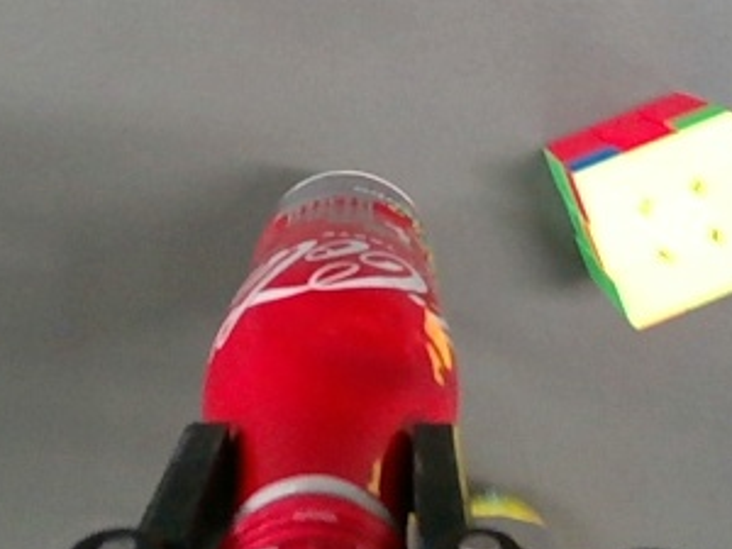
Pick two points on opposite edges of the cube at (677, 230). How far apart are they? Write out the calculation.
True size ~ 7.2 cm
Endpoints: (632, 112), (706, 303)
Size in the image = sqrt((706 - 632)**2 + (303 - 112)**2) = 205 px
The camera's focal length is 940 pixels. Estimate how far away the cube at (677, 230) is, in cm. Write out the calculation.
Distance = focal length * true size / size in the image = 940 * 7.2 / 205 = 33.0 cm
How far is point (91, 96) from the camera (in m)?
0.350
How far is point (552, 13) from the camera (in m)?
0.348
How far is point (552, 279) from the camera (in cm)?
36.7
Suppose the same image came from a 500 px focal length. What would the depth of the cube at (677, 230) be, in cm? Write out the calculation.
Distance = focal length * true size / size in the image = 500 * 7.2 / 205 = 17.6 cm
